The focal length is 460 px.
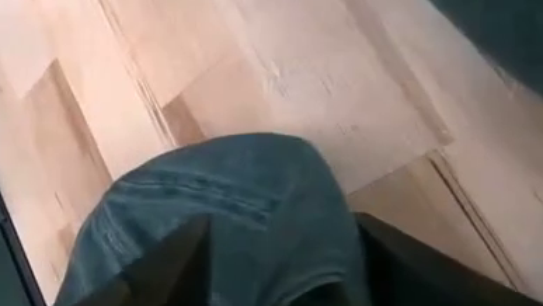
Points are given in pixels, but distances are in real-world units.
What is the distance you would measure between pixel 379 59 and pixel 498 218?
54mm

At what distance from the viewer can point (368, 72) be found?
0.447 feet

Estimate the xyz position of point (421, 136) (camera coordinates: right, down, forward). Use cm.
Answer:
(4.2, -0.5, 13.1)

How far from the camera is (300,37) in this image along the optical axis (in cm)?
14.6

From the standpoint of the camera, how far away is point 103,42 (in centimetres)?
19.3

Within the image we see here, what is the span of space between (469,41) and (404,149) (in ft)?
0.11

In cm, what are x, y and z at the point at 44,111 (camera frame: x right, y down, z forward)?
(-11.5, -2.1, 22.2)

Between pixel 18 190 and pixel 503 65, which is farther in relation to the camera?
pixel 18 190

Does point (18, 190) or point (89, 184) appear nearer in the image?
point (89, 184)

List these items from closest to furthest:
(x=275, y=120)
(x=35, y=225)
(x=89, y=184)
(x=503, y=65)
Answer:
(x=503, y=65), (x=275, y=120), (x=89, y=184), (x=35, y=225)

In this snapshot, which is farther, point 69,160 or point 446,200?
point 69,160

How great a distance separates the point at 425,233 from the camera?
5.26 inches

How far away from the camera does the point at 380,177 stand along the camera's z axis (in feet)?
0.45

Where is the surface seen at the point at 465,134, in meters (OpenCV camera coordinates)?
(0.052, -0.005, 0.125)

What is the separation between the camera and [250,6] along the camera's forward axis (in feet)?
0.51

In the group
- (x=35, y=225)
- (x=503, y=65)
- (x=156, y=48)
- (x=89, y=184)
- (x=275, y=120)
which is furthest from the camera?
(x=35, y=225)

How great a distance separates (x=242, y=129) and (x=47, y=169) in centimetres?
12.5

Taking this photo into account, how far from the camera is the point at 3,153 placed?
24.7 cm

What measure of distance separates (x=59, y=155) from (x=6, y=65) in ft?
0.21

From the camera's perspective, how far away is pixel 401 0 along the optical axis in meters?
0.13

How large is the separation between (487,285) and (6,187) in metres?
0.26

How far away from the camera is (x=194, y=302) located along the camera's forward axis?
0.269ft

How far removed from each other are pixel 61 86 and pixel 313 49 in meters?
0.13
